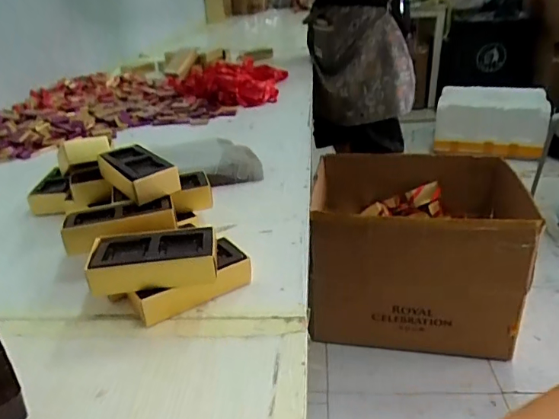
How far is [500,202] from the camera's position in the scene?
53.81 inches

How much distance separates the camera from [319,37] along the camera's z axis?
1456 mm

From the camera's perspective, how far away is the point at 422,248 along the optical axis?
1175 mm

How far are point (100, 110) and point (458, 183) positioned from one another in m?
1.09

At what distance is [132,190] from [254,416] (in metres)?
0.29

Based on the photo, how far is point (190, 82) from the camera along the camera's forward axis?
3.788ft

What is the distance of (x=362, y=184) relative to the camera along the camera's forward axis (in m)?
1.53

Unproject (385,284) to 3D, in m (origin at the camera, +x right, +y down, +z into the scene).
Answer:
(0.282, 0.199, 1.253)

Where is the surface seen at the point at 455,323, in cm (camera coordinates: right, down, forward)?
(48.4, 31.2, 129.3)

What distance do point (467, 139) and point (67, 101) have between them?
2.17 meters

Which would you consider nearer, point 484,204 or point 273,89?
point 273,89

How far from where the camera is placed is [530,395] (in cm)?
118.3

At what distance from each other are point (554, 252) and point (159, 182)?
1.73 m

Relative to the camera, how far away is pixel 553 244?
1.82m

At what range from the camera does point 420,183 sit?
5.159 feet

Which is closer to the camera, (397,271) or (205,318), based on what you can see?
(205,318)

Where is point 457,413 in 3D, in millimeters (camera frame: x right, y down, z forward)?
(439, 503, 1164)

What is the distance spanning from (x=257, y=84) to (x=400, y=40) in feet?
2.14

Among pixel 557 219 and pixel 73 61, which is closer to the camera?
pixel 73 61

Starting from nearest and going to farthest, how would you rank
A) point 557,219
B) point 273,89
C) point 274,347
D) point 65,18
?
point 274,347 < point 273,89 < point 65,18 < point 557,219

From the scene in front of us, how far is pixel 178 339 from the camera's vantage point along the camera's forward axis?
1.391ft

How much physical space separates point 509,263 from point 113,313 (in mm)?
1053

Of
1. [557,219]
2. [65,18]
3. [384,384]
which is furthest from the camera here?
[557,219]
